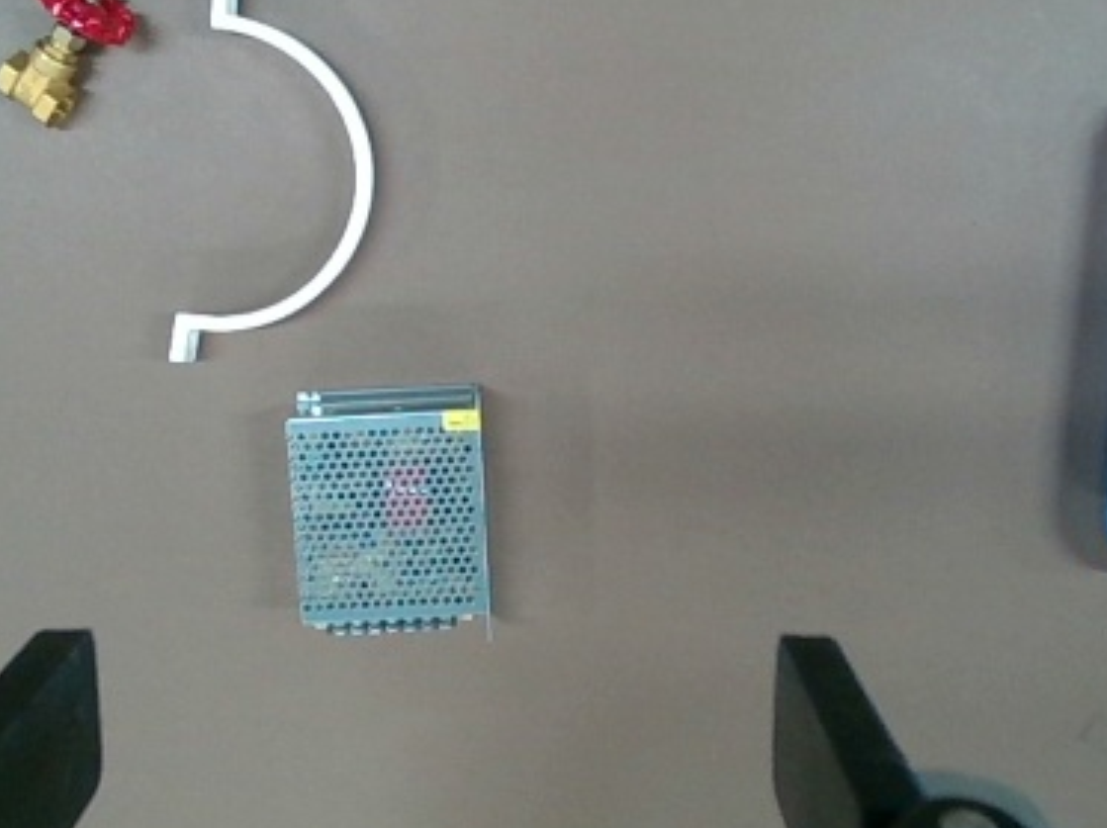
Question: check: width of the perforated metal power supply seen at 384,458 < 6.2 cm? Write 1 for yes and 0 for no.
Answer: 0

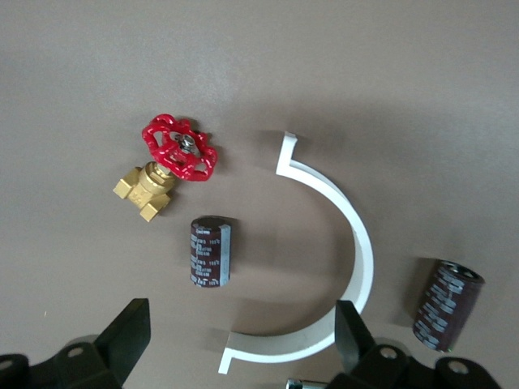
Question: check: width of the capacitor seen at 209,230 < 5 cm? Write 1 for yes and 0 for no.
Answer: 1

